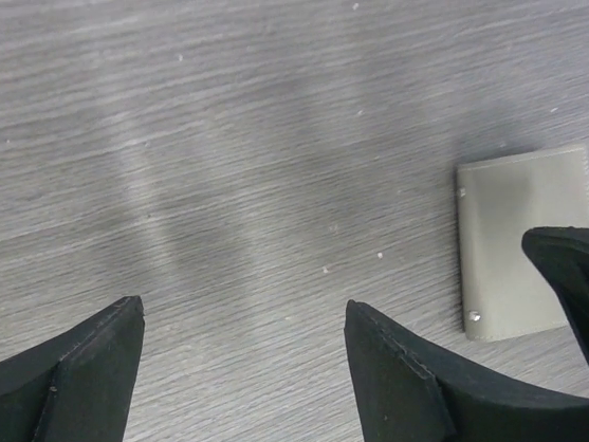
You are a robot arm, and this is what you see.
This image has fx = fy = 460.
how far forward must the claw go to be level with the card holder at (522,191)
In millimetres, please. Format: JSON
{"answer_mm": 114}

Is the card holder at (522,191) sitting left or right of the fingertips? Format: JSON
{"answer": "right"}

